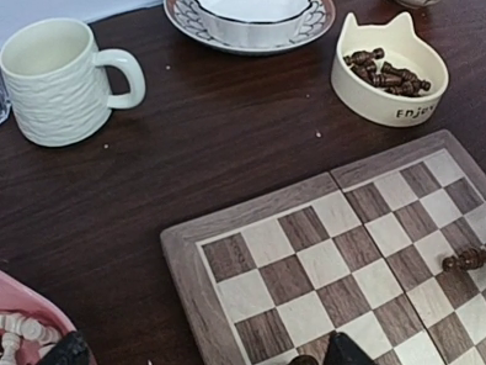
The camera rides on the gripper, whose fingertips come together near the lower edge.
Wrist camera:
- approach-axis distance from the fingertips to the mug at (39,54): 31.5cm
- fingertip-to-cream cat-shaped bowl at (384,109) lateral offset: 17.2cm right
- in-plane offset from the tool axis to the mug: 16.4cm left / 0.7cm up
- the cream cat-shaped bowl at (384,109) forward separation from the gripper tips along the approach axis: 29.4cm
